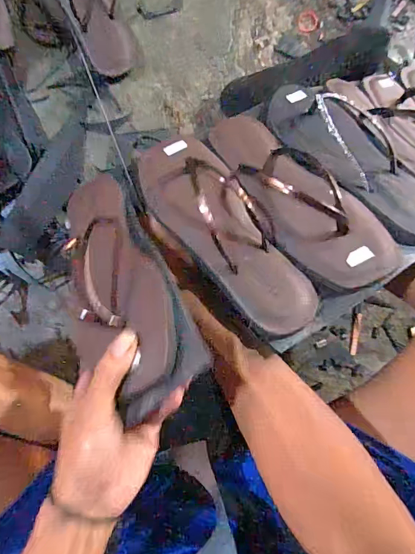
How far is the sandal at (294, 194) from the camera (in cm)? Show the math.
Opposite edges: (219, 122), (380, 284)
True size ≈ 22.6 cm
Size in the image = √((380 − 219)² + (284 − 122)²) = 228 px
Focal length ≈ 400 px
Depth = focal length × true size ÷ size in the image = 400 × 22.6 ÷ 228 = 39.6 cm
